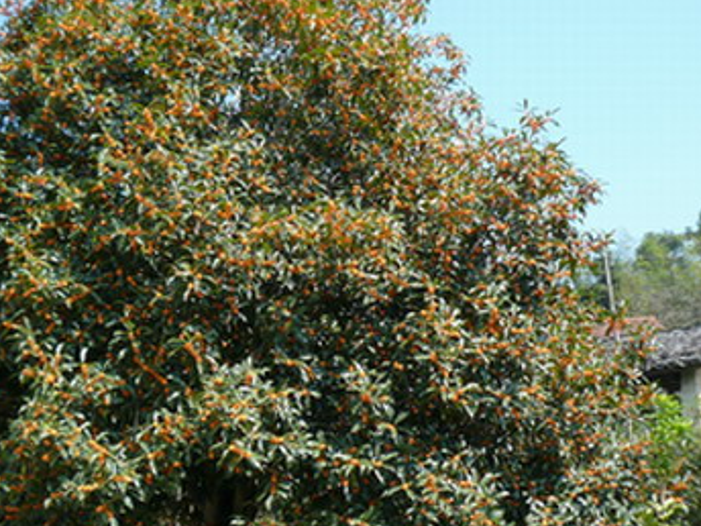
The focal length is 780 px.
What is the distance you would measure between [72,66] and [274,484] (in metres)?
3.08

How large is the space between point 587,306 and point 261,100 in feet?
9.44

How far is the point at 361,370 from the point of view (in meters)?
4.80

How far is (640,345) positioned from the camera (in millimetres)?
5852

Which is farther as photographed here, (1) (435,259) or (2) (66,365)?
(1) (435,259)

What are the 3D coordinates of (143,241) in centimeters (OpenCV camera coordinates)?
(-125, -13, 459)

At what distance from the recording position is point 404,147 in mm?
5843

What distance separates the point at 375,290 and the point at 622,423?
2.19 metres

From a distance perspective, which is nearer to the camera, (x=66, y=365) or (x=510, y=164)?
(x=66, y=365)

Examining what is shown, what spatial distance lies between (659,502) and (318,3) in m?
4.44

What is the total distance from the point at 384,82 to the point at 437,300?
1775 millimetres

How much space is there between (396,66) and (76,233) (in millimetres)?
2626

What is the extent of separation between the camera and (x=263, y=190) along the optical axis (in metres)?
5.22

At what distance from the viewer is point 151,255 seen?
4.69 meters

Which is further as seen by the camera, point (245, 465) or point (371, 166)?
point (371, 166)

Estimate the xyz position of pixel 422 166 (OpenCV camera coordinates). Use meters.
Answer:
(0.51, -0.70, 5.75)

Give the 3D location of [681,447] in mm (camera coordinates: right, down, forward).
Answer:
(2628, 1480, 6526)

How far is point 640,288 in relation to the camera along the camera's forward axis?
4797 centimetres

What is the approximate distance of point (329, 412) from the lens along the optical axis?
5.08 meters

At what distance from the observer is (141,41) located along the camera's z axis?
5.52 metres

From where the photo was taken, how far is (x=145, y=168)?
473 cm
